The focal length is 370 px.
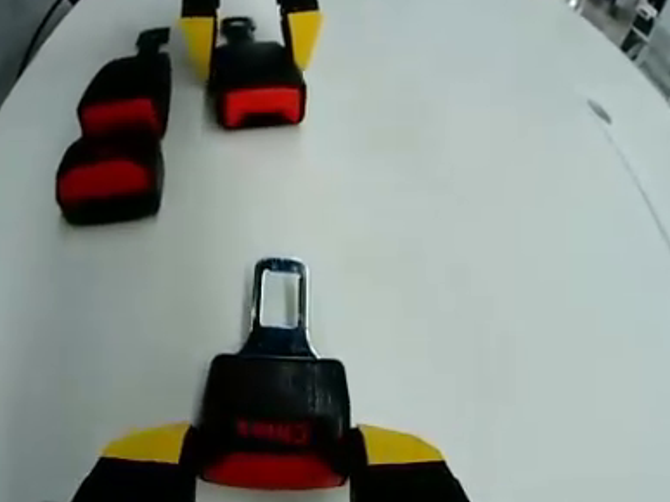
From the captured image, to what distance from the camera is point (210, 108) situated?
214mm

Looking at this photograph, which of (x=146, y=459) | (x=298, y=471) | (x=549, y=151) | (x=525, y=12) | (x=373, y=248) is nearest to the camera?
(x=146, y=459)

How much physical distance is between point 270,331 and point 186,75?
0.199 metres

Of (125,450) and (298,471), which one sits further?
(298,471)

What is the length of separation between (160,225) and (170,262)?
0.072ft

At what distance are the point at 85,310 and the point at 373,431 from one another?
0.132m

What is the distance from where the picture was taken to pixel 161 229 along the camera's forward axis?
0.165 meters

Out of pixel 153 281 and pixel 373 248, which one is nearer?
pixel 153 281

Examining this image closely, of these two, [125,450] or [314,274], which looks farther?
[314,274]

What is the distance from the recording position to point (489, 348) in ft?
0.554

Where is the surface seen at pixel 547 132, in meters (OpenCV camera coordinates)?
(0.201, -0.105, 0.285)

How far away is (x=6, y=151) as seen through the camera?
0.169 m

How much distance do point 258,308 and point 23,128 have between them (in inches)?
8.70

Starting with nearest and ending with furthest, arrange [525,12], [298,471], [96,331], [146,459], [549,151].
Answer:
[146,459] < [298,471] < [96,331] < [549,151] < [525,12]

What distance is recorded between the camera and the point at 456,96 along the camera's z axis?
0.901 ft

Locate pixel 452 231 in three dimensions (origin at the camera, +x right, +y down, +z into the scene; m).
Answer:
(0.067, -0.011, 0.200)

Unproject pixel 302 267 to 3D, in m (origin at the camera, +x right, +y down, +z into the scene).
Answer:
(-0.014, 0.007, 0.161)

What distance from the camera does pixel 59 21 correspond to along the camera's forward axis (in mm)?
277

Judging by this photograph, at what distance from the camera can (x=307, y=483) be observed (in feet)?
0.339

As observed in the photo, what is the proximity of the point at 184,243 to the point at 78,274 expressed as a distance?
55mm

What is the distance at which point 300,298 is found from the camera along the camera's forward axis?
0.154 m

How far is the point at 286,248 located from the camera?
6.83 inches
